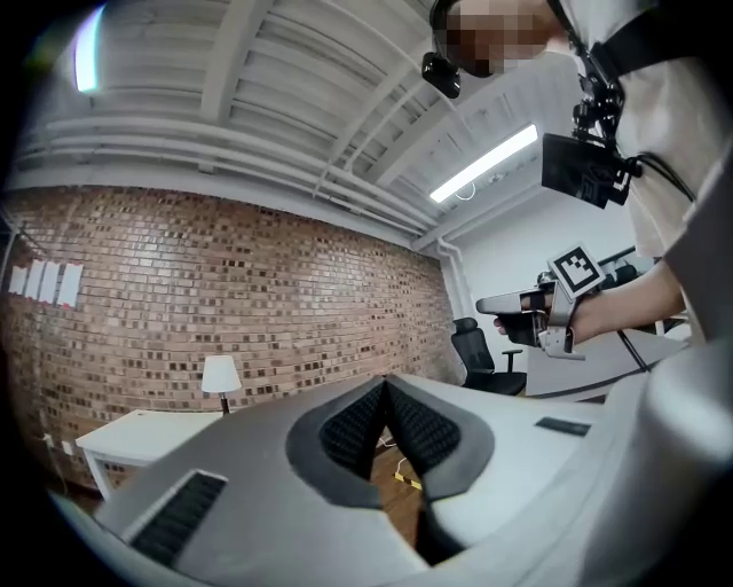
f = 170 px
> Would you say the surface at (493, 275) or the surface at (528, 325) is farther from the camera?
The surface at (493, 275).
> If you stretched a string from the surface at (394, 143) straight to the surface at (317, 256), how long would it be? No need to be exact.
134 cm.
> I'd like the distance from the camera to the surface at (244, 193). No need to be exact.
122 cm.
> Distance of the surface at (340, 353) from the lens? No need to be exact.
140 cm.
